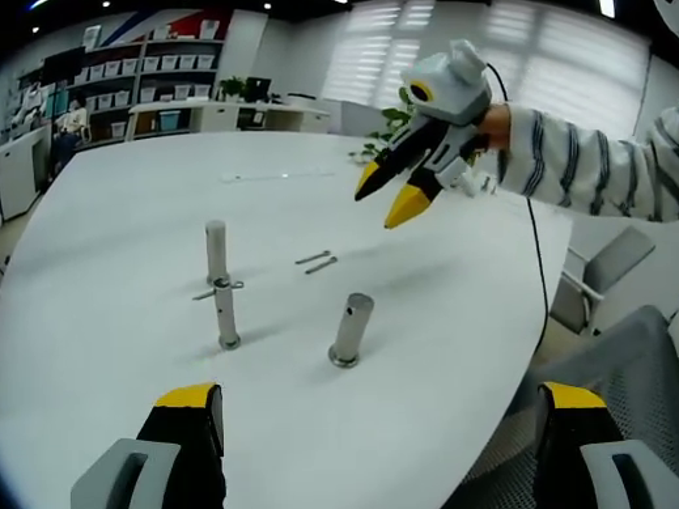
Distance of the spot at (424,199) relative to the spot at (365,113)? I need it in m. 1.372 meters
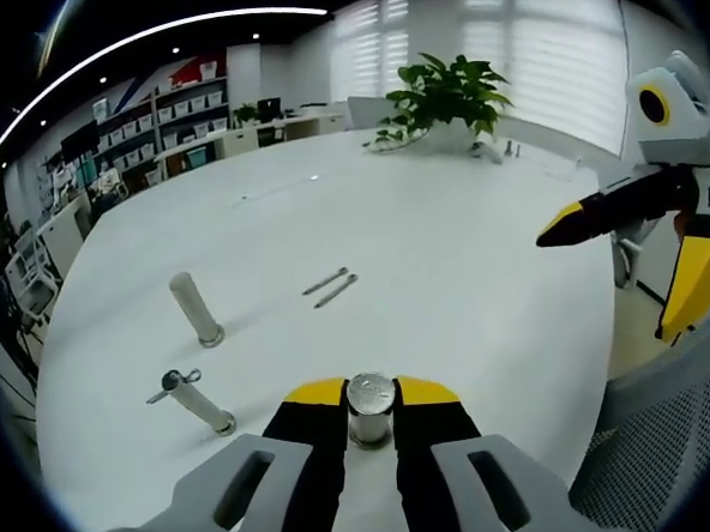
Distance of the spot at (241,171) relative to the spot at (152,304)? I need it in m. 0.526 meters
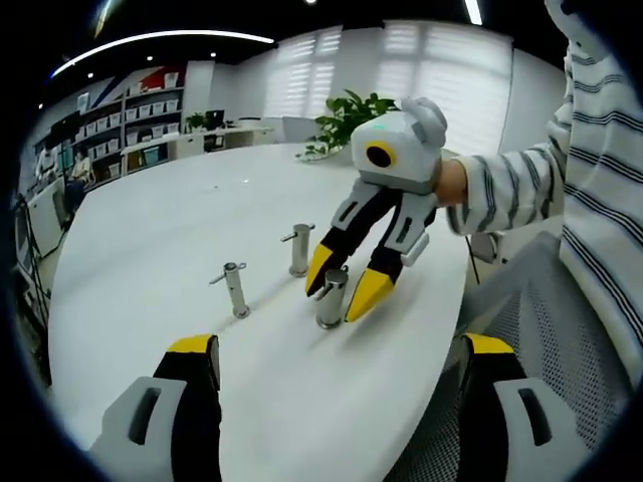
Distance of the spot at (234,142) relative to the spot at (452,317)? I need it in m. 3.772 meters
